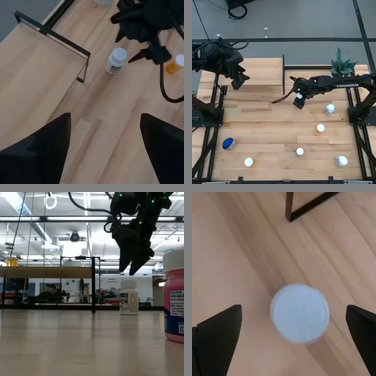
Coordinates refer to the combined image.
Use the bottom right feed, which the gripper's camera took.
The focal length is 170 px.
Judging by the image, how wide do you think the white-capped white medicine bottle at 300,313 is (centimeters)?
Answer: 4
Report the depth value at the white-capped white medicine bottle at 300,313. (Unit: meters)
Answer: 0.13
